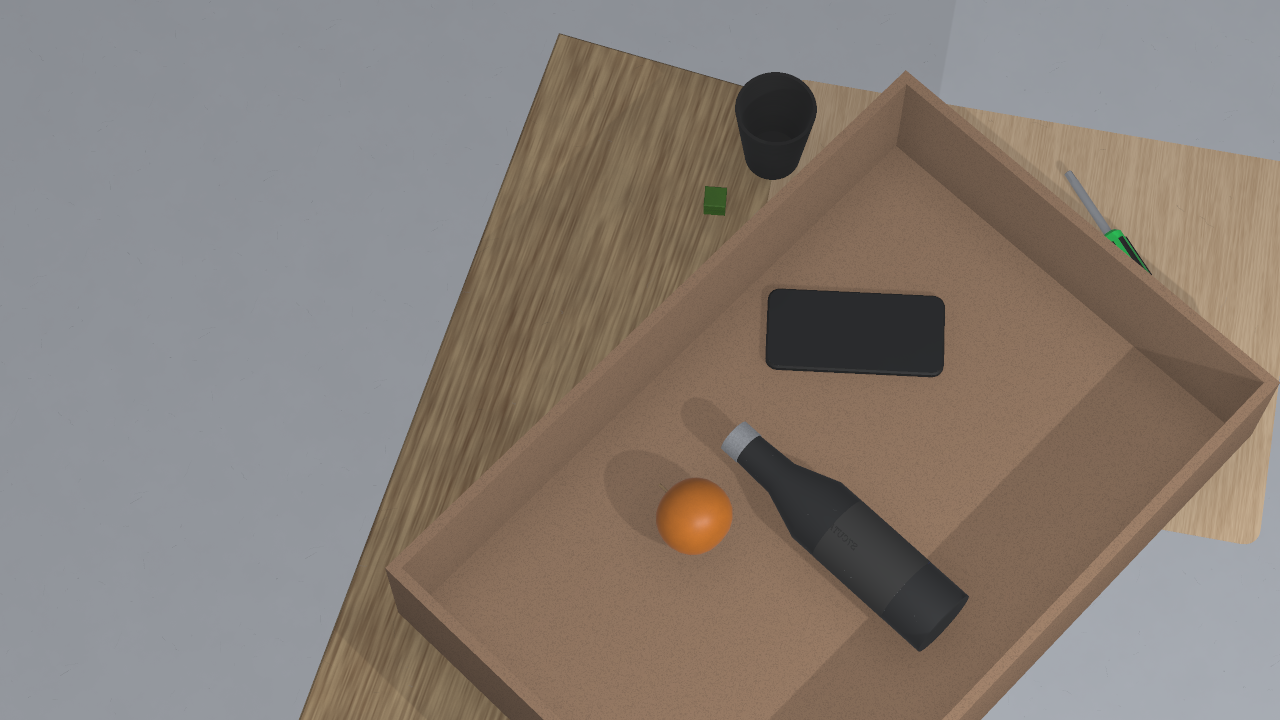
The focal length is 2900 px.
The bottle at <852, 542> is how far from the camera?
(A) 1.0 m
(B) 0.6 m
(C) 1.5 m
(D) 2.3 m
(D) 2.3 m
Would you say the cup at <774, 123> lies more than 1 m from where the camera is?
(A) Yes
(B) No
(A) Yes
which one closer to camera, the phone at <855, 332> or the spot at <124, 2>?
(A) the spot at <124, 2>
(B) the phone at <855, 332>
(B) the phone at <855, 332>
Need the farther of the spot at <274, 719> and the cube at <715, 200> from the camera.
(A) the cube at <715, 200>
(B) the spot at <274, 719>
(B) the spot at <274, 719>
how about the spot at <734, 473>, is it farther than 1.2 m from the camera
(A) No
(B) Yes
(B) Yes
